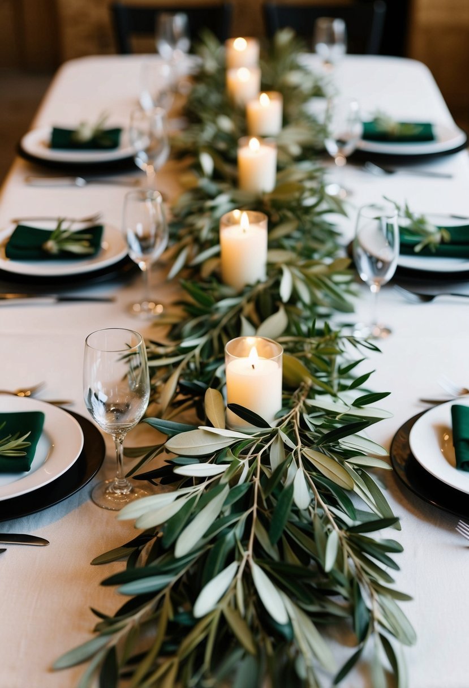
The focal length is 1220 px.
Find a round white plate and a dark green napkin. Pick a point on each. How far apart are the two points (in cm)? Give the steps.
Round white plate: at (71, 155), depth ≈ 259.8 cm
Dark green napkin: at (38, 236), depth ≈ 217.3 cm
Difference in the image plane ≈ 21.1 cm
Depth difference = 259.8 − 217.3 = 42.5 cm
Straight-line distance = √(difference in the image plane² + depth difference²) = √(21.1² + 42.5²) = 47.4 cm
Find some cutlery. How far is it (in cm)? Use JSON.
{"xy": [76, 181], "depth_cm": 251.4}
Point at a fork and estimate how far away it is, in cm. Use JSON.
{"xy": [57, 218], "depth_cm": 226.3}
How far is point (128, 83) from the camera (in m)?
3.206
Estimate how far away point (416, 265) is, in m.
2.108
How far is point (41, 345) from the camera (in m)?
1.939
